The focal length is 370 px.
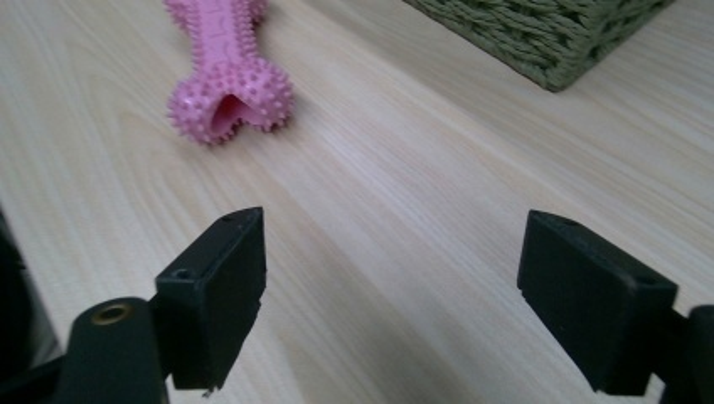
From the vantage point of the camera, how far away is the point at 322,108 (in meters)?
0.192

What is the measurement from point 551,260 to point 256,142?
0.145 m

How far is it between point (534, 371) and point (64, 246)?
20.1 cm

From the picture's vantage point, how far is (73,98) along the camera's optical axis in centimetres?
20.8

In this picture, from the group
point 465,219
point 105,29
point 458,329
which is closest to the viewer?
point 458,329

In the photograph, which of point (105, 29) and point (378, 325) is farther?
point (105, 29)

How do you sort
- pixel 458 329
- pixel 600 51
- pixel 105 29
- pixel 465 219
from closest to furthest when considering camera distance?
1. pixel 458 329
2. pixel 465 219
3. pixel 600 51
4. pixel 105 29

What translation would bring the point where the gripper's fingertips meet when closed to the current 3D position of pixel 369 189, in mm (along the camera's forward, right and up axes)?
(54, -3, 12)

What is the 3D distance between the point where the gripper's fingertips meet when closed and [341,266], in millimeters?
46

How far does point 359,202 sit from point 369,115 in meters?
0.051

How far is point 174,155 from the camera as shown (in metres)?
0.184

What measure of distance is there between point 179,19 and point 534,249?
0.735ft

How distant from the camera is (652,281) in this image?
0.204ft

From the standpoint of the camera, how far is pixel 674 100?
0.581 ft

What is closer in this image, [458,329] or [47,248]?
[458,329]

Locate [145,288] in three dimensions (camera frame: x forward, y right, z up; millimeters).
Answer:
(151, -87, -36)

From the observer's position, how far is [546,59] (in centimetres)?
17.6

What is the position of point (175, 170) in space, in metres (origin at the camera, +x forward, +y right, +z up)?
(0.179, -0.089, 0.015)

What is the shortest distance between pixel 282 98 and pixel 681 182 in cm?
17.9

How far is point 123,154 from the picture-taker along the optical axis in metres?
0.187

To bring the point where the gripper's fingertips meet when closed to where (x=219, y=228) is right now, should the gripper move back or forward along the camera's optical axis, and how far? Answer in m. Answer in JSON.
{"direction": "back", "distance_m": 0.030}

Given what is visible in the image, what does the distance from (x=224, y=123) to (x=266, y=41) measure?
0.073 metres

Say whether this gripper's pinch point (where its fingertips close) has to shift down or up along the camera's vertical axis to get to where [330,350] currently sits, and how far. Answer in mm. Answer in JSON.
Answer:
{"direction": "down", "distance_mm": 49}

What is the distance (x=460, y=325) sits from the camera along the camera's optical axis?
13.6 centimetres

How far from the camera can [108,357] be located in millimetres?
50

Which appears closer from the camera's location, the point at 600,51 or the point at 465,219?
the point at 465,219

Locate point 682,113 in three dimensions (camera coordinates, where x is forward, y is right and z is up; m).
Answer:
(0.173, 0.156, 0.042)
